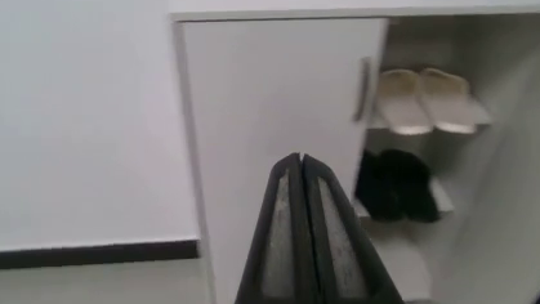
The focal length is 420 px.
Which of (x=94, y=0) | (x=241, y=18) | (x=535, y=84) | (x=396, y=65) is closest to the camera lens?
(x=241, y=18)

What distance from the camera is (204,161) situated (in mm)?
640

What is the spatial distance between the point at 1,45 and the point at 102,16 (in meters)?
0.20

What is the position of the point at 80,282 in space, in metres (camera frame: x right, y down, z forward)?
(-0.521, 0.359, 1.135)

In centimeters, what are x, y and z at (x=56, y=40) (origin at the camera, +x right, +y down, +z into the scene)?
(-40.3, -20.9, 81.5)

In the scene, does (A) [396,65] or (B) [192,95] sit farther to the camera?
(A) [396,65]

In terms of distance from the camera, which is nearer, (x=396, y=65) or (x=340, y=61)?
(x=340, y=61)

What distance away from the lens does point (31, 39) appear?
0.81 metres

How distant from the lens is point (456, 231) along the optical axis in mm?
885

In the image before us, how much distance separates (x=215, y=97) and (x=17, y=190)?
707 mm

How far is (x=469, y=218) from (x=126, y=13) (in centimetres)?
76.3

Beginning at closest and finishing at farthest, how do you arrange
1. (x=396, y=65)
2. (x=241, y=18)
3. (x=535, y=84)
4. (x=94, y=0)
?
1. (x=241, y=18)
2. (x=535, y=84)
3. (x=94, y=0)
4. (x=396, y=65)

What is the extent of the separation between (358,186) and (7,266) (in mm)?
980

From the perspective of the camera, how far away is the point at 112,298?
1.11m

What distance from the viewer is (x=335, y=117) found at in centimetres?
62.6

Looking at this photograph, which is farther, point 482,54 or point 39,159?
point 39,159

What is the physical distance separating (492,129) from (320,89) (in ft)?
1.19

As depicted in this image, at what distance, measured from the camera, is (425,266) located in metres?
1.03

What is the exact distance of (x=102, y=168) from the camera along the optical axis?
1.00m

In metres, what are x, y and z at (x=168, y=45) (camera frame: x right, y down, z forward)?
(-0.194, -0.201, 0.827)

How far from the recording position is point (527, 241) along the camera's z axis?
668mm

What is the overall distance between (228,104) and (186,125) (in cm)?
6.5

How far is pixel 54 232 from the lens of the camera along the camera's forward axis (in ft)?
3.63
